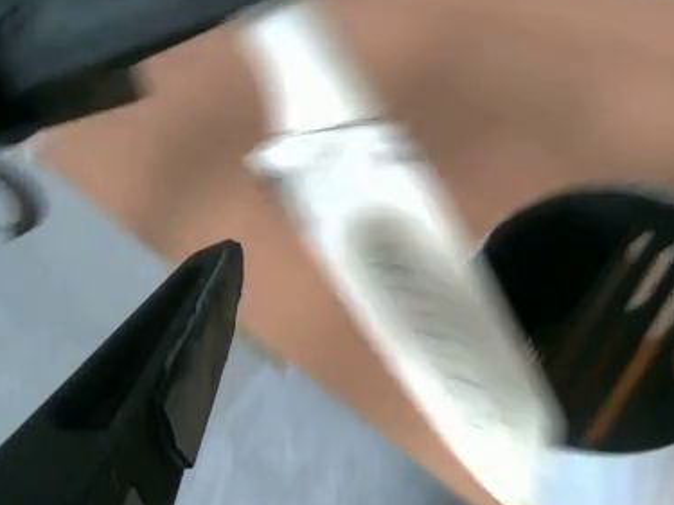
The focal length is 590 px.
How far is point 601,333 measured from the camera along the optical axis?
266 mm

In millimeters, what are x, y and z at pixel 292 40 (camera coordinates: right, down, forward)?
(-13, -66, 187)

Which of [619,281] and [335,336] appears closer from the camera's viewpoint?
[619,281]

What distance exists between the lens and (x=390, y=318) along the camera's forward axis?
0.206 meters

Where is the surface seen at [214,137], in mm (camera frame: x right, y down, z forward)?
(-168, -162, 866)

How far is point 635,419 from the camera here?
23.9 cm

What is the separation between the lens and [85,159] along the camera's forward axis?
0.997m

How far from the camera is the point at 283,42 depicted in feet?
0.616

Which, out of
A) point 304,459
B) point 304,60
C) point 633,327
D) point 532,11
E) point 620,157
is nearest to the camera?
point 304,60

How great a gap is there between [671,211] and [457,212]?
32.7 centimetres

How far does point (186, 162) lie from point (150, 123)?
15.3 centimetres

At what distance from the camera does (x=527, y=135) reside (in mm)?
620

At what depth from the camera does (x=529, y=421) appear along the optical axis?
0.666ft

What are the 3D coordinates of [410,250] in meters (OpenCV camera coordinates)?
(0.025, -0.001, 0.195)

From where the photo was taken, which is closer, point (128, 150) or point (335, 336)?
point (335, 336)

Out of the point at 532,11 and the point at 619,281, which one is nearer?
the point at 619,281

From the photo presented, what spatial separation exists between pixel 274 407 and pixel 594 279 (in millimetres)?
1400

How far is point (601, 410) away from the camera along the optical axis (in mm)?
248

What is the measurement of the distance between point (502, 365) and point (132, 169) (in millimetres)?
815

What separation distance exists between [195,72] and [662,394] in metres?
0.915

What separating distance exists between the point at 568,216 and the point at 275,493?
1.359 m

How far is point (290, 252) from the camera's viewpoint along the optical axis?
2.198 ft

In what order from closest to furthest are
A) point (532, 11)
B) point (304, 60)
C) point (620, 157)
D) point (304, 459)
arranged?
point (304, 60) < point (620, 157) < point (532, 11) < point (304, 459)
